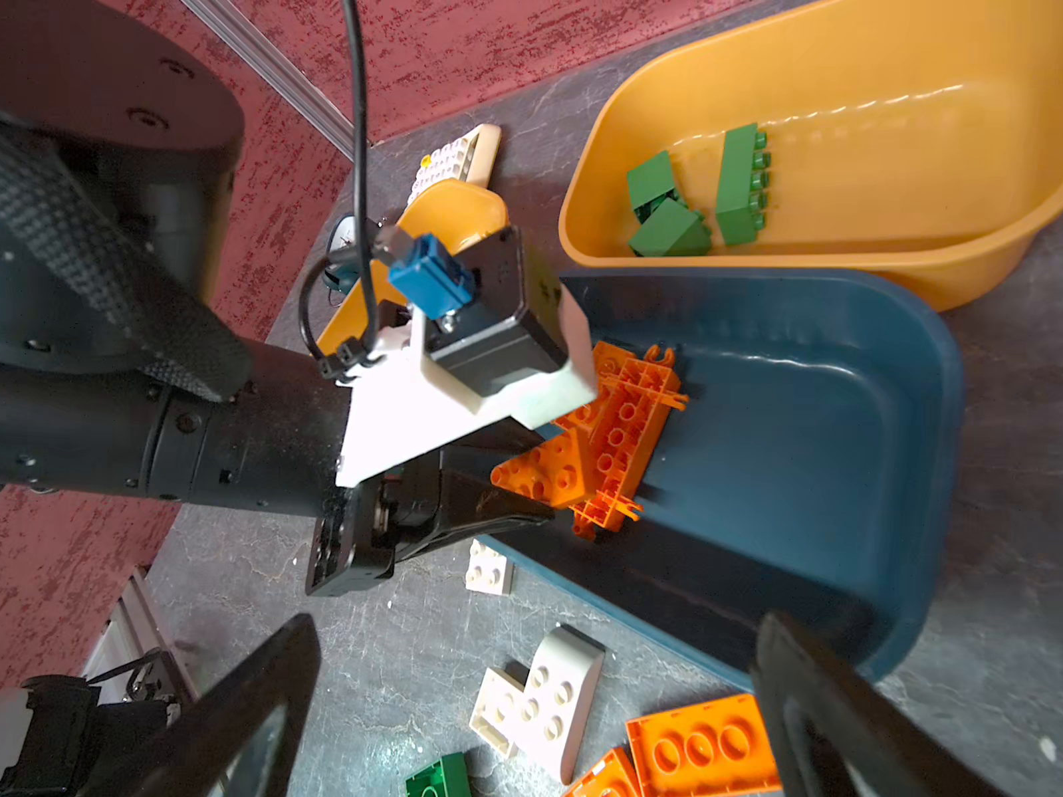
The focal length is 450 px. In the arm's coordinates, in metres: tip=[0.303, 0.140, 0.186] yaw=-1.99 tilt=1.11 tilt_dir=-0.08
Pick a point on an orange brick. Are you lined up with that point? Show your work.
Orange brick: at (699, 749)
Going straight down, the gripper lands at: (685, 662)
Error right in the picture ≈ -0.018 m (measured parallel to the ground, though from here the point appears right of the landing spot)
Error up in the picture ≈ -0.031 m
Picture right, in the arm's axes = (cos(yaw), sin(yaw)) = (cos(-1.99), sin(-1.99)) = (-0.407, -0.913)
Picture up, in the arm's axes = (-sin(yaw), cos(yaw)) = (0.913, -0.407)
Move = error right · picture right + error up · picture up = -0.018 · (-0.407, -0.913) + (-0.031) · (0.913, -0.407) = (-0.021, 0.029) m
Goal = tip + move = (0.303, 0.140) + (-0.021, 0.029) = (0.282, 0.169) m
Length of the move = √((-0.021)² + 0.029²) = 0.036 m
Lined up (within 0.02 m)? 0.036 ≥ 0.02, so no
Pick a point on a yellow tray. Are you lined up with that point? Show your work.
Yellow tray: at (930, 112)
Going straight down, the gripper lands at: (685, 662)
Error right in the picture ≈ 0.170 m
Error up in the picture ≈ 0.257 m
Picture right, in the arm's axes = (cos(yaw), sin(yaw)) = (cos(-1.99), sin(-1.99)) = (-0.407, -0.913)
Picture up, in the arm's axes = (-sin(yaw), cos(yaw)) = (0.913, -0.407)
Move = error right · picture right + error up · picture up = 0.170 · (-0.407, -0.913) + 0.257 · (0.913, -0.407) = (0.165, -0.260) m
Goal = tip + move = (0.303, 0.140) + (0.165, -0.260) = (0.468, -0.120) m
Length of the move = √(0.165² + (-0.260)²) = 0.308 m
Lined up (within 0.02 m)? 0.308 ≥ 0.02, so no
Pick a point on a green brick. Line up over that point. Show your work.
Green brick: at (673, 234)
Going straight down, the gripper lands at: (685, 662)
Error right in the picture ≈ 0.024 m (measured parallel to the ground, though from here the point appears left of the landing spot)
Error up in the picture ≈ 0.225 m
Picture right, in the arm's axes = (cos(yaw), sin(yaw)) = (cos(-1.99), sin(-1.99)) = (-0.407, -0.913)
Picture up, in the arm's axes = (-sin(yaw), cos(yaw)) = (0.913, -0.407)
Move = error right · picture right + error up · picture up = 0.024 · (-0.407, -0.913) + 0.225 · (0.913, -0.407) = (0.196, -0.113) m
Goal = tip + move = (0.303, 0.140) + (0.196, -0.113) = (0.499, 0.027) m
Length of the move = √(0.196² + (-0.113)²) = 0.226 m
Already lined up (within 0.02 m)? 0.226 ≥ 0.02, so no
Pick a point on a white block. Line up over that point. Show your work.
White block: at (491, 569)
Going straight down, the gripper lands at: (685, 662)
Error right in the picture ≈ -0.139 m
Error up in the picture ≈ 0.054 m
Picture right, in the arm's axes = (cos(yaw), sin(yaw)) = (cos(-1.99), sin(-1.99)) = (-0.407, -0.913)
Picture up, in the arm's axes = (-sin(yaw), cos(yaw)) = (0.913, -0.407)
Move = error right · picture right + error up · picture up = -0.139 · (-0.407, -0.913) + 0.054 · (0.913, -0.407) = (0.106, 0.105) m
Goal = tip + move = (0.303, 0.140) + (0.106, 0.105) = (0.409, 0.245) m
Length of the move = √(0.106² + 0.105²) = 0.149 m
Already lined up (within 0.02 m)? 0.149 ≥ 0.02, so no
